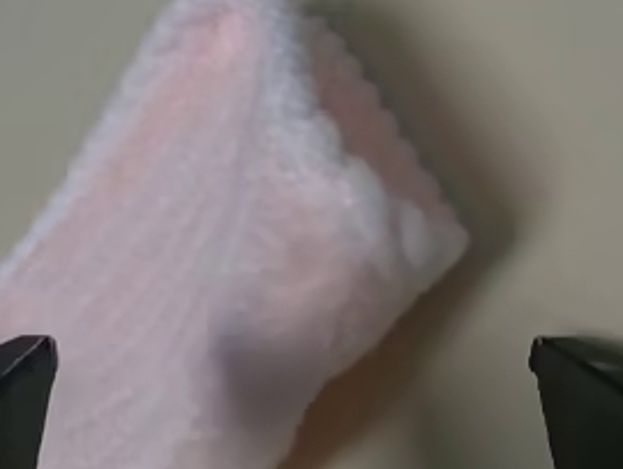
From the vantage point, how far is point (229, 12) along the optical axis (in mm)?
187

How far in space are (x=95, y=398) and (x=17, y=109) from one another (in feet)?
0.559

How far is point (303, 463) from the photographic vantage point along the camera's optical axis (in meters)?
0.162

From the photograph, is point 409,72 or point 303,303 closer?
point 303,303

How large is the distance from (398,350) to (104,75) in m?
0.160

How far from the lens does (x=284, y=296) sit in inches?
5.35

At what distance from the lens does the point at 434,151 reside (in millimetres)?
168

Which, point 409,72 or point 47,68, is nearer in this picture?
point 409,72

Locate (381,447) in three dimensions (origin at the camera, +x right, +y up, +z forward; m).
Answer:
(0.011, -0.035, 0.151)

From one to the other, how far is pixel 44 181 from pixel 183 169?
107 mm

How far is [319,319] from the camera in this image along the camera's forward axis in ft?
0.443

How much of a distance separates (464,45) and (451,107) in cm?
1.2

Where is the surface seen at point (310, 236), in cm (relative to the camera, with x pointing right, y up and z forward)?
(0.0, 0.0, 13.4)

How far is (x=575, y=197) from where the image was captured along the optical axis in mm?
143

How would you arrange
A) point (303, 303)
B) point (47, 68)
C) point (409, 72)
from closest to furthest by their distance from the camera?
point (303, 303) < point (409, 72) < point (47, 68)

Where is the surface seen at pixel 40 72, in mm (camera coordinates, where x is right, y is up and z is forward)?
(-97, 58, 318)

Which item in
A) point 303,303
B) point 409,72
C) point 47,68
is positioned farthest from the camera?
point 47,68

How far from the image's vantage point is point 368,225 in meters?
0.129

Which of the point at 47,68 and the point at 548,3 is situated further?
the point at 47,68

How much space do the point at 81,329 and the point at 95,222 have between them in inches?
1.03

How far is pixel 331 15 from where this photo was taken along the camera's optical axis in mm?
205

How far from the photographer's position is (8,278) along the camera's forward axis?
22.6cm

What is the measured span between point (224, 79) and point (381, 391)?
76mm
